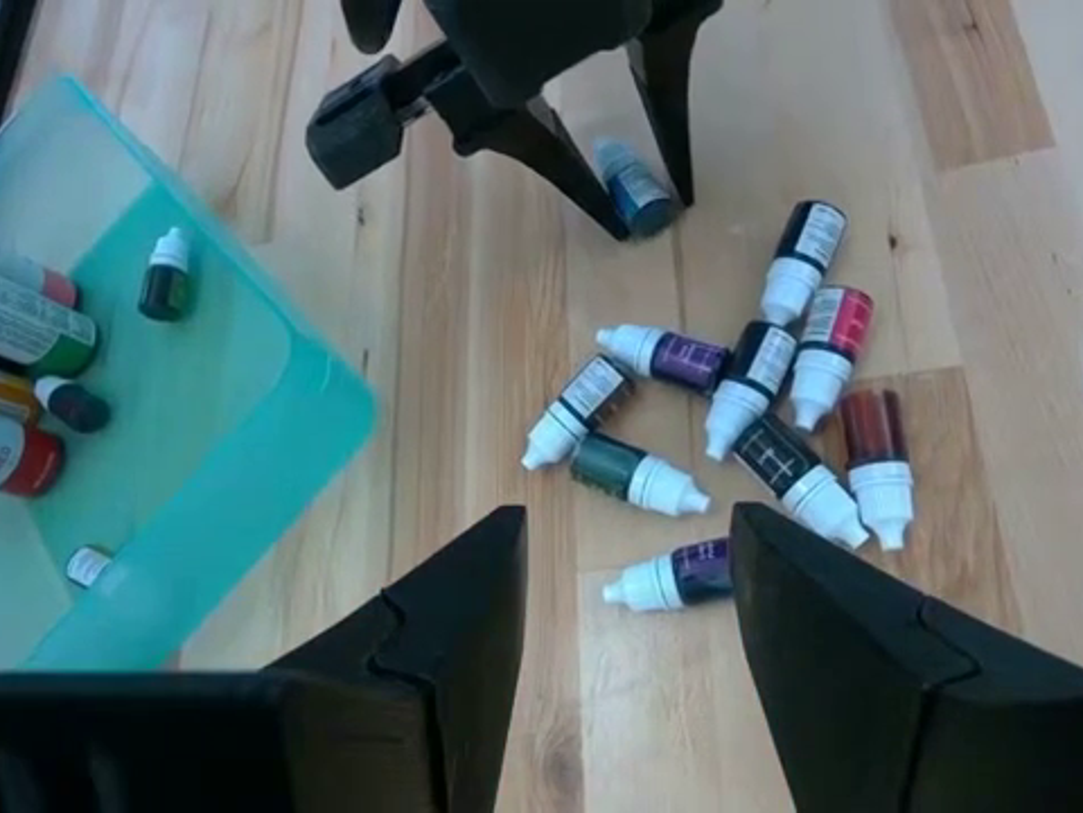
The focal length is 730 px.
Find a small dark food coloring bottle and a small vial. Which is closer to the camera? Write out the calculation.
Small dark food coloring bottle: pixel (599, 387), depth ≈ 25.6 cm
Small vial: pixel (784, 464), depth ≈ 22.8 cm
Compare the depths: 22.8 < 25.6
Closer: small vial
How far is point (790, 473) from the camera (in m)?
0.226
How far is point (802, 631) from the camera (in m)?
0.079
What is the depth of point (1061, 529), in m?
0.211
